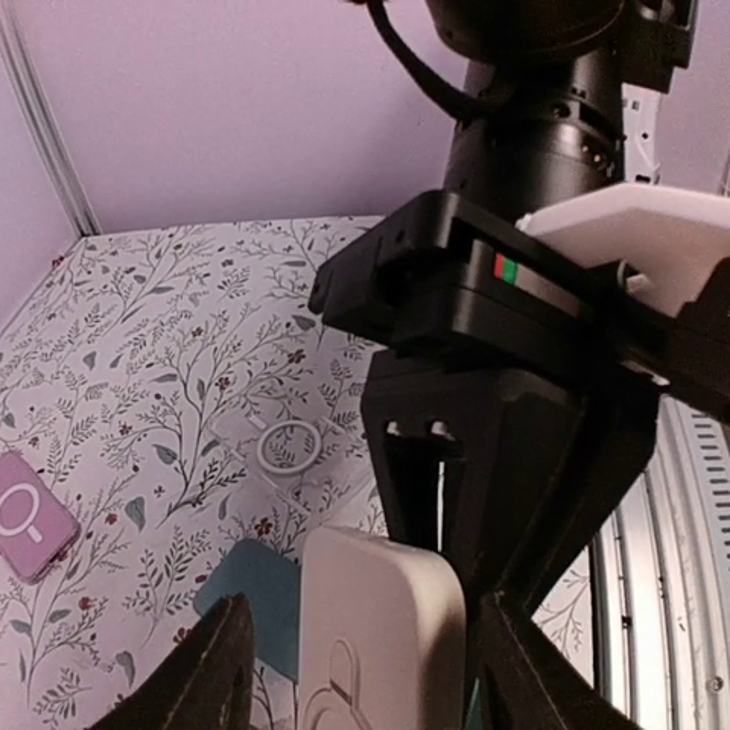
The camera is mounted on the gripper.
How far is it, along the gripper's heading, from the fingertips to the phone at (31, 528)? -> 8.3 inches.
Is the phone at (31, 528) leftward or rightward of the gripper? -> Left.
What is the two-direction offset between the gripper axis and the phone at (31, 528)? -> Left by 11.5 inches, down by 8.2 inches.
